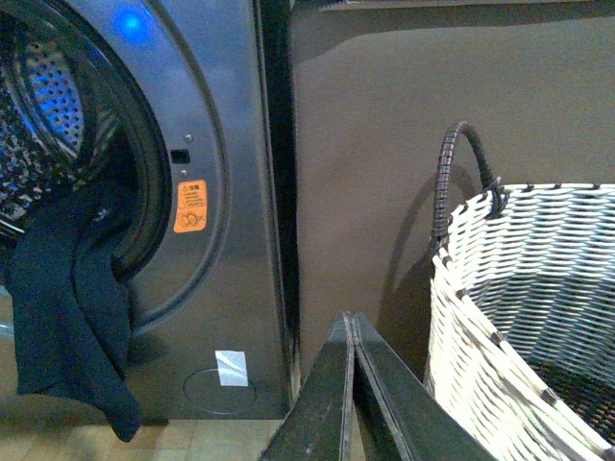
**Question:** How far from the camera would you say the surface at (515, 191) is? (in mm)
**Answer:** Its depth is about 400 mm.

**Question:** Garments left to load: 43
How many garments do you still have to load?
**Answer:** I still have 43 garments to load.

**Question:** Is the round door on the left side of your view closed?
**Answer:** No, it's open.

**Question:** Where along the depth axis is the surface at (477, 344), counting from the camera? (in mm)
**Answer:** 220 mm or so.

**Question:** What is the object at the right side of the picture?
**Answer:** It is a white woven basket with a dark handle.

**Question:** Distance from camera: which is greater, the surface at (554, 30) or the surface at (507, 168)?
**Answer:** I'd go with the surface at (507, 168).

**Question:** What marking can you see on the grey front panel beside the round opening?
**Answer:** There is a small orange sticker with printing on it.

**Question:** Compared to the surface at (395, 224), how much farther from the lens is the white woven wicker basket at pixel (528, 318)? (in mm)
**Answer:** Looks like 74 mm.

